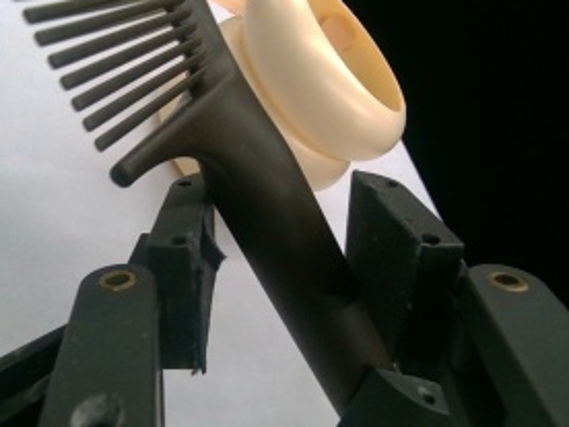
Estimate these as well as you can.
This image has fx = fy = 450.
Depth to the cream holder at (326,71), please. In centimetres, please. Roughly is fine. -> Approx. 18 cm.
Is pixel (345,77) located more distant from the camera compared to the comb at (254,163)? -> Yes.
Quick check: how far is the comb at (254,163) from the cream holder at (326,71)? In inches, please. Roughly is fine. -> Approx. 4 in.
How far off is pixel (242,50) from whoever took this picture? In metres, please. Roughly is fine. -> Approx. 0.20 m.
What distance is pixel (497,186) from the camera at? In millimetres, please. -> Approx. 1163 mm.
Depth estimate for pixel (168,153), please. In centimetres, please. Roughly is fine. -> Approx. 8 cm.
